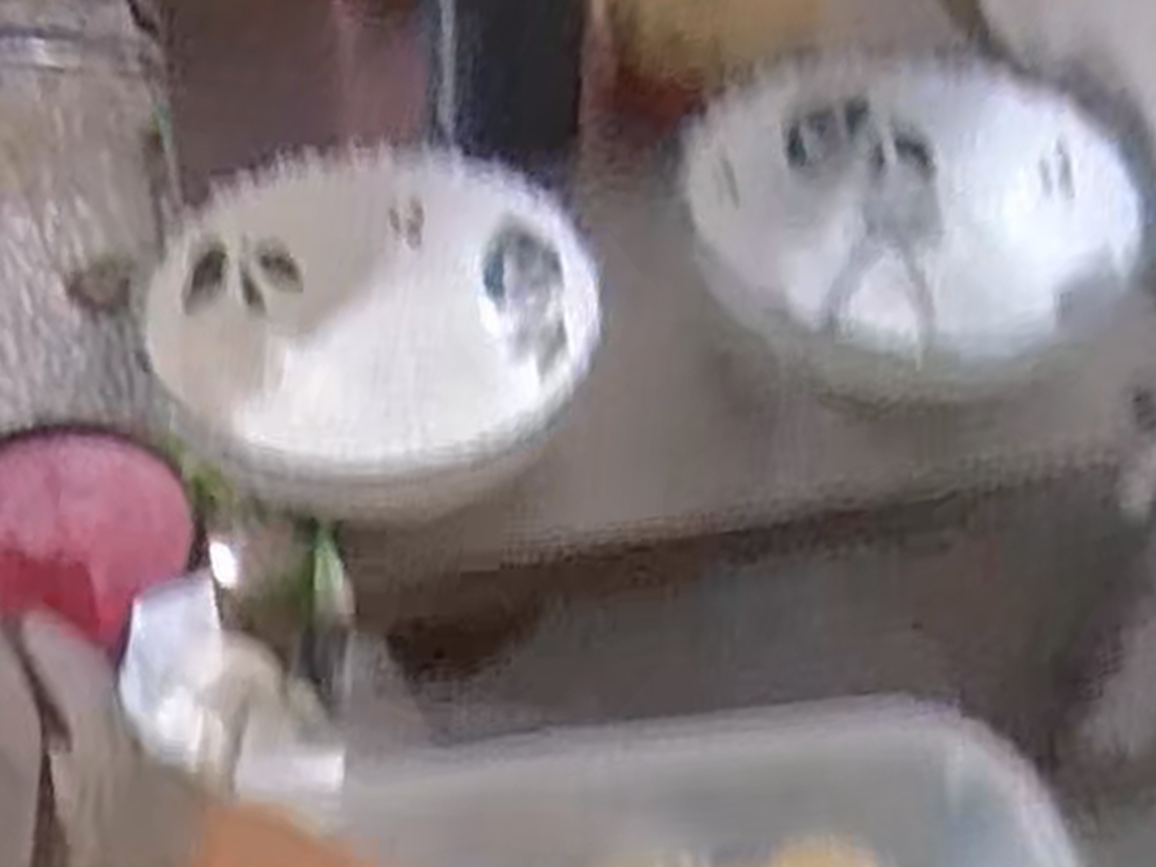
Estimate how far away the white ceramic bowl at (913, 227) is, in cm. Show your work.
Edge pixels: (683, 207), (1145, 207)
Real size: about 18.0 cm
Apparent size = 1145 - 683 = 462 px
Focal length: about 1630 px
Distance from the camera = focal length * real size / apparent size = 1630 * 18.0 / 462 = 63.5 cm
